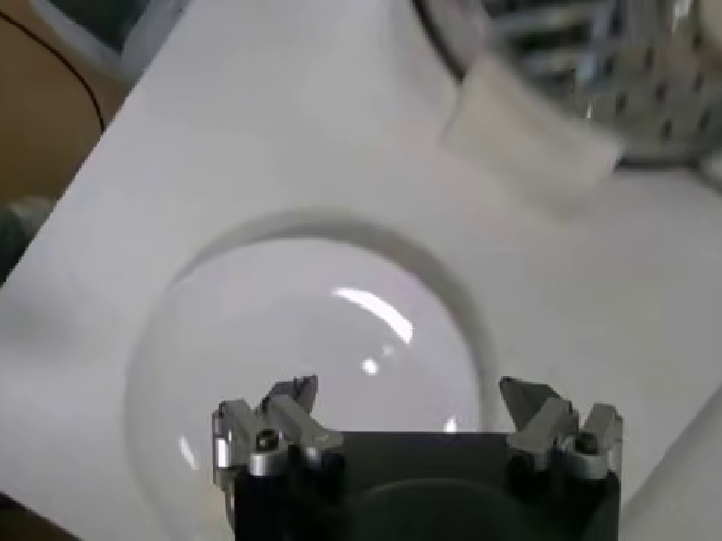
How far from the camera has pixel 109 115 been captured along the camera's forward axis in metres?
1.09

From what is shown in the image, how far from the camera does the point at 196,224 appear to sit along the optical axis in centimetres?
43.2

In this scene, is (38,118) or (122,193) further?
(38,118)

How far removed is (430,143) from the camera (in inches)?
16.69

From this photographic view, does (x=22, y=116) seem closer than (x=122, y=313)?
No

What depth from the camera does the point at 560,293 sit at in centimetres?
43.7

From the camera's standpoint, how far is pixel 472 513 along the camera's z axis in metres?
0.12

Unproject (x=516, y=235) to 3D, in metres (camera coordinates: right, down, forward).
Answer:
(0.142, -0.032, 0.432)

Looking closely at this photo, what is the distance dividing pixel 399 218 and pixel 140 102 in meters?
0.24

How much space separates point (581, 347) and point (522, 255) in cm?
10.6

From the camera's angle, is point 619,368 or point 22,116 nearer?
point 619,368

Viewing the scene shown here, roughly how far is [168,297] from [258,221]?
0.10m

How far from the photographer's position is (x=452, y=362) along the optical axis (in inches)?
17.03

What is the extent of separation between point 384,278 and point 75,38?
86.8 cm

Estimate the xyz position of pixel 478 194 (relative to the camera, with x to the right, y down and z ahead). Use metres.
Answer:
(0.106, -0.068, 0.428)

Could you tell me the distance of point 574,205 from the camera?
428 millimetres

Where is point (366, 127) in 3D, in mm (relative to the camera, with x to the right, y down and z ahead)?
(6, -126, 423)

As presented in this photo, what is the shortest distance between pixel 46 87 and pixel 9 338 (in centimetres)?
93.9

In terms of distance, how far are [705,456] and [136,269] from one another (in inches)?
21.32

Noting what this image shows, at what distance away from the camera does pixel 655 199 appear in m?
0.43

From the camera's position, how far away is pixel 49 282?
1.435 ft
